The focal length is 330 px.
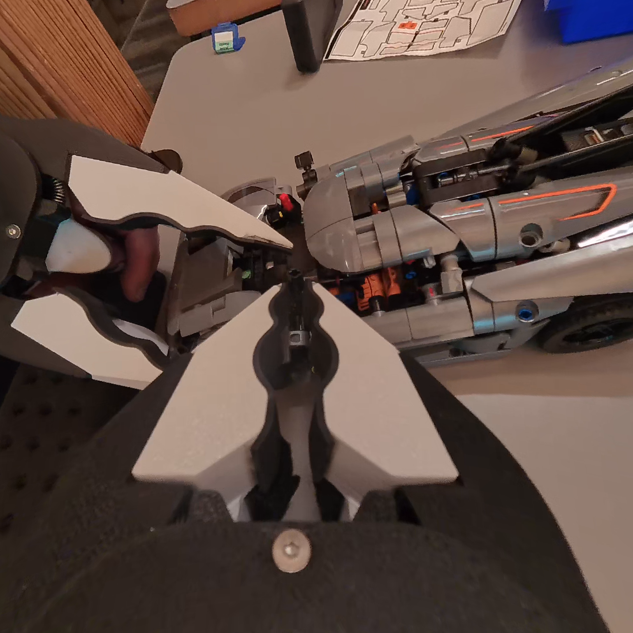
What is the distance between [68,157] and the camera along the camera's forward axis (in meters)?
0.138

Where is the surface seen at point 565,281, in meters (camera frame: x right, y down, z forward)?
(0.093, -0.013, 0.131)

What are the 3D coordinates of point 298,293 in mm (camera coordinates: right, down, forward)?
(-9, -11, 153)

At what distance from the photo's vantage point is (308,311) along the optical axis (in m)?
0.124

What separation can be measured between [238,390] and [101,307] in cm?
11.8

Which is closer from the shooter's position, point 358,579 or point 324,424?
point 358,579

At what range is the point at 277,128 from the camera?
12.18 inches

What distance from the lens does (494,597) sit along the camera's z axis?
46 mm

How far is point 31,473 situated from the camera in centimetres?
18.6

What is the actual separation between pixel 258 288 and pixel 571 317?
5.50 inches

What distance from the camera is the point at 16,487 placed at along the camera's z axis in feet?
0.605

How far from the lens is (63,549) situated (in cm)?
5.0

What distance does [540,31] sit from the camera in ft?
0.917

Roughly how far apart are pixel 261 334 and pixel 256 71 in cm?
38.2

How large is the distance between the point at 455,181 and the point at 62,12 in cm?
57.6

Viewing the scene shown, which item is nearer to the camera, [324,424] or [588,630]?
[588,630]

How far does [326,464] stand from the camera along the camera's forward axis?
7.4 centimetres

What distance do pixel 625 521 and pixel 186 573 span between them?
0.176 meters

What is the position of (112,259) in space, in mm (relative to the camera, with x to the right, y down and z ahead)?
(-115, -32, 178)

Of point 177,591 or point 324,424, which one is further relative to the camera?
point 324,424

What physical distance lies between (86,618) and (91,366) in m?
0.128
